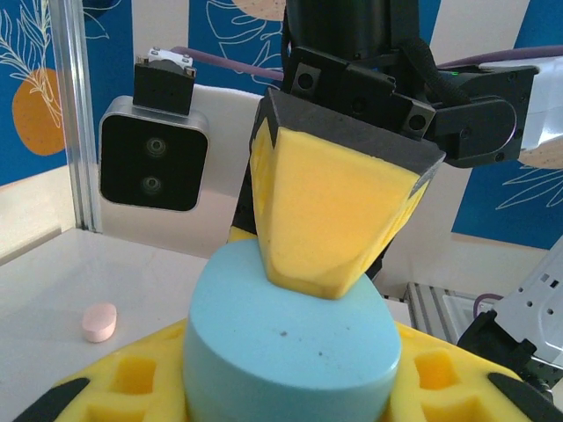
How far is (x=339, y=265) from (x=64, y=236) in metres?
0.784

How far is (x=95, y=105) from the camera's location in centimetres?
70.9

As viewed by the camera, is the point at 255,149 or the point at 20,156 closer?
the point at 255,149

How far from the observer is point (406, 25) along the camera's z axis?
7.45 inches

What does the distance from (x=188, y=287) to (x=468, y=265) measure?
1.743 feet

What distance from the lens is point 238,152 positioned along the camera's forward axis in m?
0.158

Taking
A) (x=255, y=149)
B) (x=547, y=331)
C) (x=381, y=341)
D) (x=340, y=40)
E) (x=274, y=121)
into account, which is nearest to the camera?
(x=381, y=341)

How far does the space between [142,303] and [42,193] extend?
34.1cm

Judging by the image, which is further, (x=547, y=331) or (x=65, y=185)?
(x=65, y=185)

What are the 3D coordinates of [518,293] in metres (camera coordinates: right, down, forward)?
(0.245, 0.086, 0.355)

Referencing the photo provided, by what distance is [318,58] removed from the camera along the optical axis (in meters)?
0.128

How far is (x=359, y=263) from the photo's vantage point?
69mm

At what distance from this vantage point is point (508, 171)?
23.44 inches

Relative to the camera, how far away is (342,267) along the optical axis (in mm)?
68

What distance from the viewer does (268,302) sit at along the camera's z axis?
0.065 metres

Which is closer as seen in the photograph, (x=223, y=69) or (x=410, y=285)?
(x=223, y=69)

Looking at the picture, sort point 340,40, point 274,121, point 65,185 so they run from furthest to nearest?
point 65,185
point 340,40
point 274,121

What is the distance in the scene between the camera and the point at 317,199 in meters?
0.071

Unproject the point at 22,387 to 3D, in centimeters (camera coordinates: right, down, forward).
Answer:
(-29.9, 20.4, 39.5)

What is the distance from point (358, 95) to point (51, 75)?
0.732m

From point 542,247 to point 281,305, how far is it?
2.436 ft

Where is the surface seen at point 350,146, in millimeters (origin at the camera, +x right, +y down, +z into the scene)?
(15, -14, 77)

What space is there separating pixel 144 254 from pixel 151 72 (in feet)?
1.992
